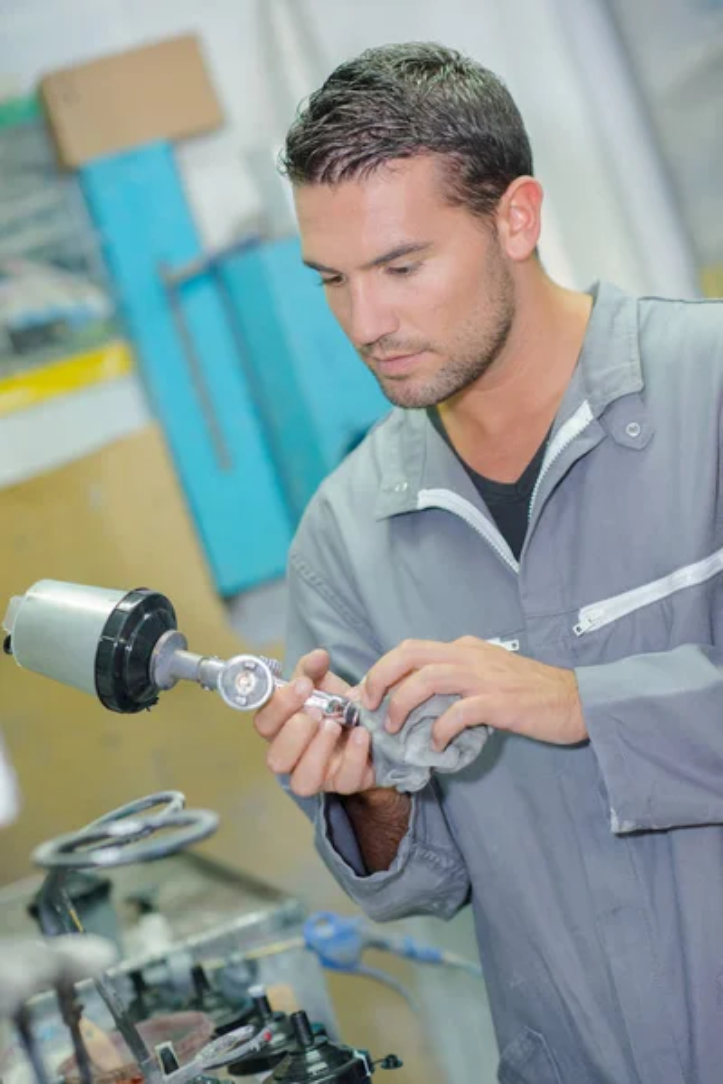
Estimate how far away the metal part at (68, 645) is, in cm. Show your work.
Endpoints: (6, 611), (100, 638)
Real span ~ 7.1 cm
Span in the image = sqrt((100 - 6)**2 + (638 - 611)**2) = 98 px
Focal length ~ 1320 px
Distance = focal length * real span / span in the image = 1320 * 7.1 / 98 = 95.6 cm
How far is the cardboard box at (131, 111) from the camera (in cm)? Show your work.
Endpoints: (47, 124), (212, 80)
Real span ~ 36.9 cm
Span in the image = sqrt((212 - 47)**2 + (124 - 80)**2) = 171 px
Distance = focal length * real span / span in the image = 1320 * 36.9 / 171 = 284.8 cm
